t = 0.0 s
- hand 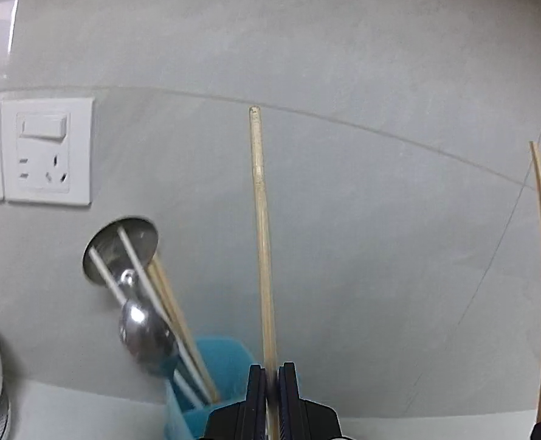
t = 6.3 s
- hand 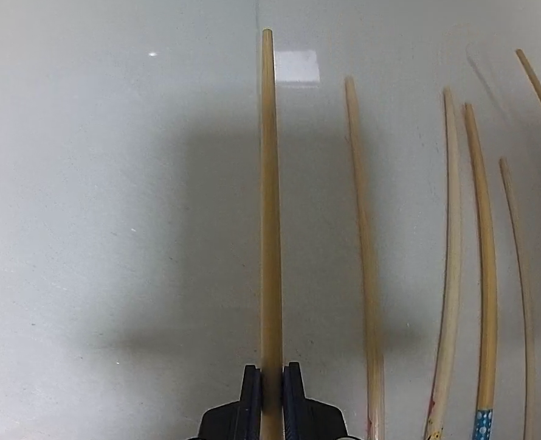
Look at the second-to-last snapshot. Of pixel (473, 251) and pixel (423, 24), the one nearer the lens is pixel (423, 24).
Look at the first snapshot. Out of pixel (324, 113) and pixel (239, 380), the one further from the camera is pixel (239, 380).
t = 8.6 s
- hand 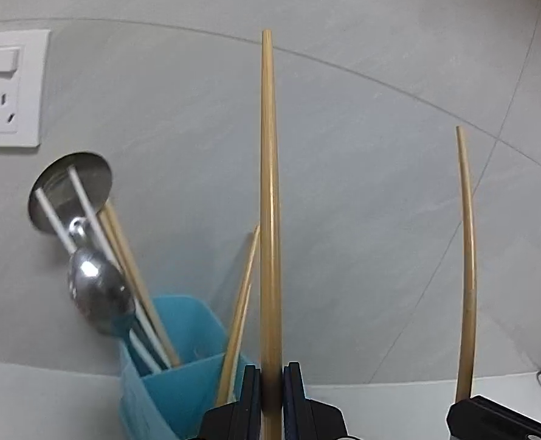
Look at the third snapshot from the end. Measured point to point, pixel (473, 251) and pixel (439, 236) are 0.040 meters apart.
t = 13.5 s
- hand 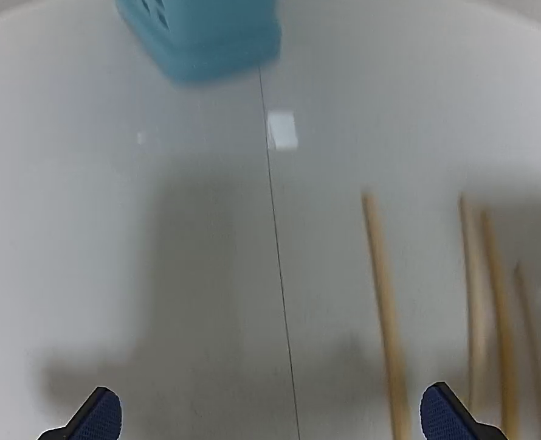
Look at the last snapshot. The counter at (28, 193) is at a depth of 0.165 meters.
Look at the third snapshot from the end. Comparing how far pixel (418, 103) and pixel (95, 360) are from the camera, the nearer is pixel (95, 360).
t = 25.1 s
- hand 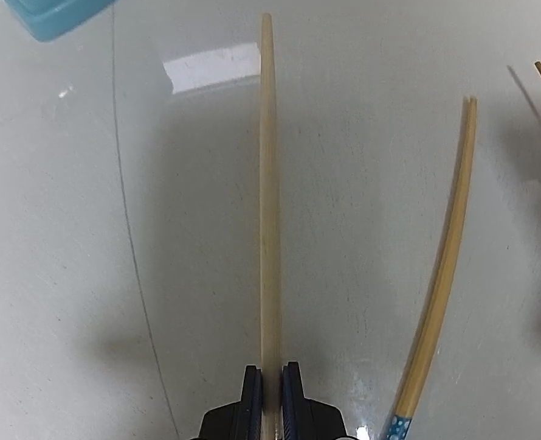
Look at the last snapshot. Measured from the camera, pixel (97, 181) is 0.166 meters away.
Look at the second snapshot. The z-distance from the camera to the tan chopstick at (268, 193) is 0.163 meters.
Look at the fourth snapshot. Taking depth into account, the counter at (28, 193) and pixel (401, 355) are 0.193 meters apart.
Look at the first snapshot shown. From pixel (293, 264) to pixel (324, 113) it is 0.116 meters.
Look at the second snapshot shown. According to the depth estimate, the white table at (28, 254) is 0.153 meters from the camera.
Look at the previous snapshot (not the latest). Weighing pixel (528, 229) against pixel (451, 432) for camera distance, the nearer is pixel (451, 432).
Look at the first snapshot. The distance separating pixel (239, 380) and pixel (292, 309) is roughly 0.076 meters.
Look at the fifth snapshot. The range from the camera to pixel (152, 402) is 0.139 meters.
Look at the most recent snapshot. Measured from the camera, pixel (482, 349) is 0.147 meters away.
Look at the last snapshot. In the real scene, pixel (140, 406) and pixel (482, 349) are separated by 0.157 meters, point to point.
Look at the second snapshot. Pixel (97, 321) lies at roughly 0.145 meters from the camera.
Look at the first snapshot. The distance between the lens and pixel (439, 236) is 0.285 meters.
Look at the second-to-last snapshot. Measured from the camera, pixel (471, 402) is 0.134 meters away.
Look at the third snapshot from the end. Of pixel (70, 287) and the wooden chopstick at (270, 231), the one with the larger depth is pixel (70, 287).
